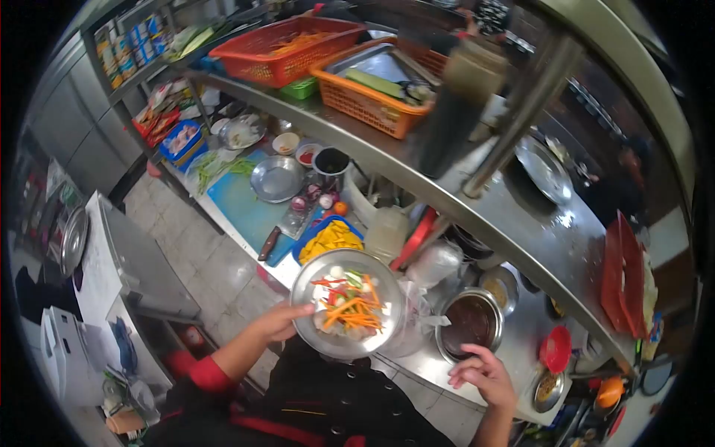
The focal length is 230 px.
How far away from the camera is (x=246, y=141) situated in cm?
84.2

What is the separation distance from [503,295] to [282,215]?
87.4cm

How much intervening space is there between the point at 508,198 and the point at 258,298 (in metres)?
1.59

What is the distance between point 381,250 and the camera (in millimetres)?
569

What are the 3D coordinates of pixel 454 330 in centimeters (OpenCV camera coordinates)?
(30.6, 34.5, 64.8)

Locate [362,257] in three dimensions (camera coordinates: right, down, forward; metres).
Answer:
(0.004, 0.062, 0.426)

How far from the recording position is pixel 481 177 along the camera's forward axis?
0.31m

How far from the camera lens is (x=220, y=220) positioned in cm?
74.4

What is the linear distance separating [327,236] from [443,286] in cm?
43.6

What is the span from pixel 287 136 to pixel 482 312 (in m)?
1.01

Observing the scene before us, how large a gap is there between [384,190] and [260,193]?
429mm

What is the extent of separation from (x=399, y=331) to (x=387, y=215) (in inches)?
12.65

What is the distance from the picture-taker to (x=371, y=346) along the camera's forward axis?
0.38 metres

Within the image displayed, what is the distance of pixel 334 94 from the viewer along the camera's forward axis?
1.152 ft

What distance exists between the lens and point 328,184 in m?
0.81

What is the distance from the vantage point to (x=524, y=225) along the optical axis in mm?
336

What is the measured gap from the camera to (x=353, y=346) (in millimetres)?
379

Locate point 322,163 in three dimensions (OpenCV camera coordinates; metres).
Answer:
(-0.139, -0.226, 0.820)
